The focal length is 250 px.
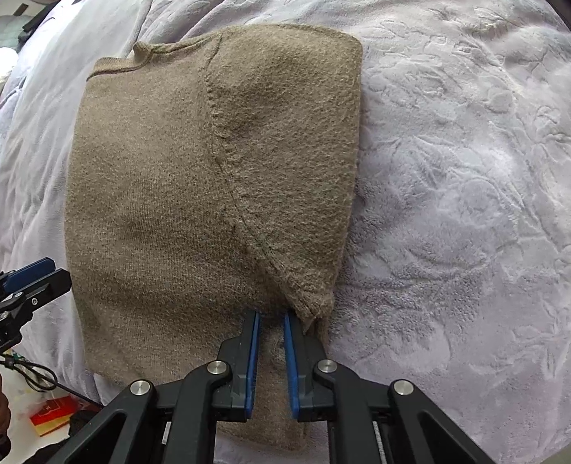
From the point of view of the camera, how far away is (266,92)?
112mm

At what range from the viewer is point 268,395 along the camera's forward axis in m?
0.113

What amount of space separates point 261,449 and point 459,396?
0.122 m

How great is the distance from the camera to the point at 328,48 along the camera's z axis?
11.2cm

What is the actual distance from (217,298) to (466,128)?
179 mm

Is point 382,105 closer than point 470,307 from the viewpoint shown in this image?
No

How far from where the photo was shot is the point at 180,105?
0.439 ft

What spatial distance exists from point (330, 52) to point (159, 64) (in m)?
0.132

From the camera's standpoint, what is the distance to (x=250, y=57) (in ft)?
0.377

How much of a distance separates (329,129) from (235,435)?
7.01 inches

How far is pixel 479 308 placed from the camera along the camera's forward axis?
10.3 centimetres

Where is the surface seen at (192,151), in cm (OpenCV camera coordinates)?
(-4.9, -4.5, 12.5)

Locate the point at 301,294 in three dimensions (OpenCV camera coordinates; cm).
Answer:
(0.7, 2.8, 10.9)

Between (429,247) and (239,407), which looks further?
(429,247)

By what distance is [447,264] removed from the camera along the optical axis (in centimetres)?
11.3

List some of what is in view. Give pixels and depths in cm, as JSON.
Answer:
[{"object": "pale lilac plush blanket", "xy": [459, 189], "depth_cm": 11.5}, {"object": "taupe-brown knitted sweater", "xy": [177, 205], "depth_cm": 12.3}]

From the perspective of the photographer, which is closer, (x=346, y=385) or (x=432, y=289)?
(x=346, y=385)

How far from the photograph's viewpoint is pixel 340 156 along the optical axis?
0.111 m
